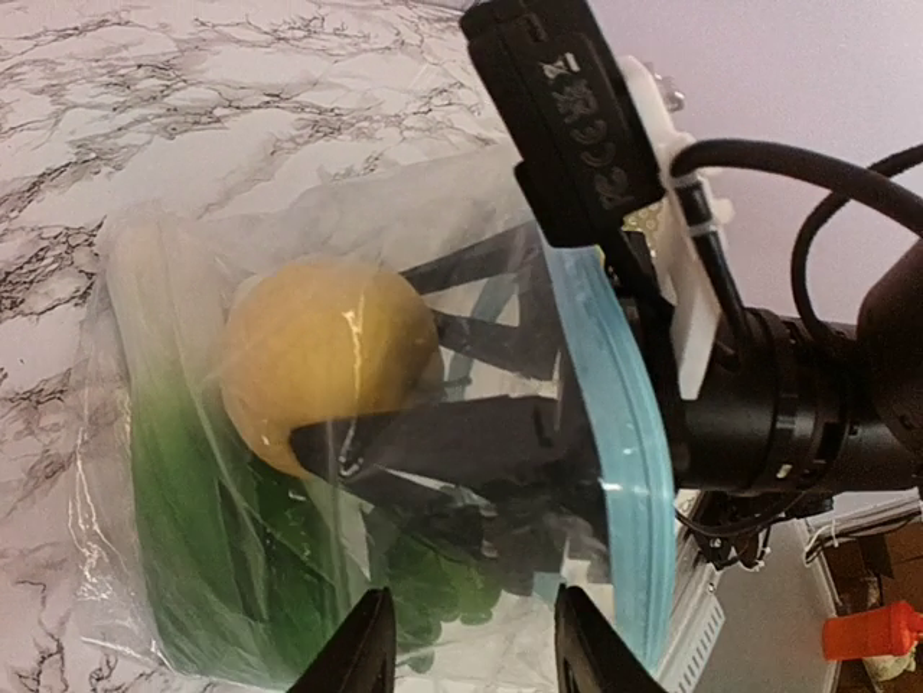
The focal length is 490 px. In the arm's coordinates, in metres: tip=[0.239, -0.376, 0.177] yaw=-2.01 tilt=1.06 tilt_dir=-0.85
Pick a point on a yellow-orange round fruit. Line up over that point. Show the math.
Yellow-orange round fruit: pixel (332, 340)
Spot straight below the gripper: (282, 597)
Offset right in the picture ≈ -0.029 m (measured in the arm's xy plane; from this camera angle, the point appears right of the landing spot)
Offset up in the picture ≈ 0.070 m
Picture right, in the arm's axes = (cos(yaw), sin(yaw)) = (cos(-2.01), sin(-2.01)) = (-0.425, -0.905)
Picture up, in the arm's axes = (-sin(yaw), cos(yaw)) = (0.905, -0.425)
Move = offset right × picture right + offset up × picture up = -0.029 × (-0.425, -0.905) + 0.070 × (0.905, -0.425) = (0.076, -0.004) m
Goal = tip + move = (0.239, -0.376) + (0.076, -0.004) = (0.315, -0.380) m
Length of the move = √(0.076² + (-0.004)²) = 0.076 m
Lined up to begin with (within 0.02 m)? 0.076 ≥ 0.02, so no
